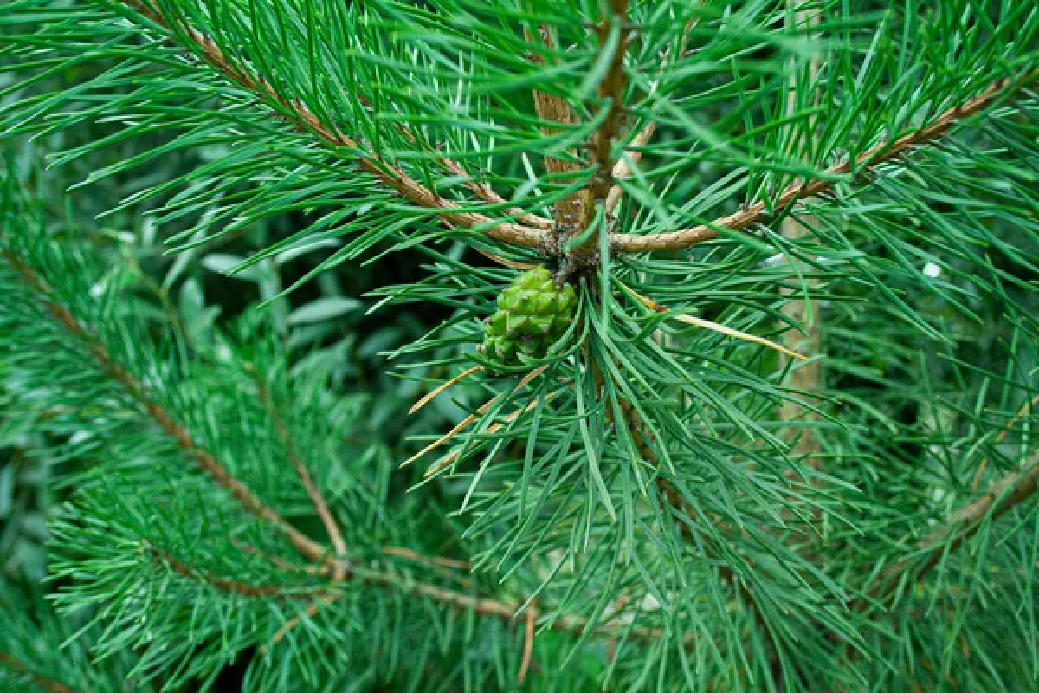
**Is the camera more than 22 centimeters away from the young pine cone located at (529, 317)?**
yes

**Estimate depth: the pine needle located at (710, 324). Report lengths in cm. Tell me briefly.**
The camera is 40.1 centimeters from the pine needle located at (710, 324).

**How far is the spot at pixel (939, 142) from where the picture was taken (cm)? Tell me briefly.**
Close to 38.4 centimeters.

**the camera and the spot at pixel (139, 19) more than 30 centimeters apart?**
yes

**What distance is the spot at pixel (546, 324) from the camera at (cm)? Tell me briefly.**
Roughly 39.7 centimeters.

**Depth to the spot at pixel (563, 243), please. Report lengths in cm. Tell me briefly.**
Maybe 41.0 centimeters.

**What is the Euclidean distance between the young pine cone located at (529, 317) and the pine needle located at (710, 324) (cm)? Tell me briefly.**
Close to 5.4 centimeters.

